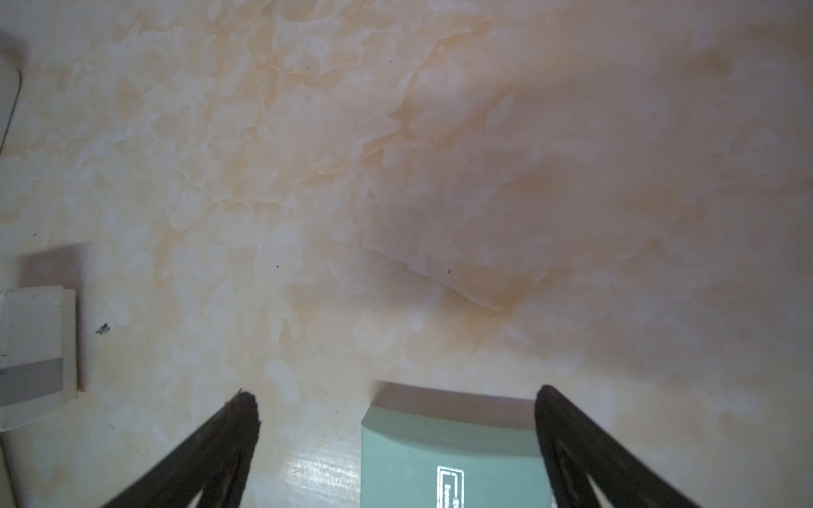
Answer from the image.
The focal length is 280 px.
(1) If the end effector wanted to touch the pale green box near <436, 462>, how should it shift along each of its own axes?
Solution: Right: 1.6 cm, down: 4.1 cm and forward: 0.6 cm.
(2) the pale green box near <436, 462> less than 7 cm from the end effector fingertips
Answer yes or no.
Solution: Yes.
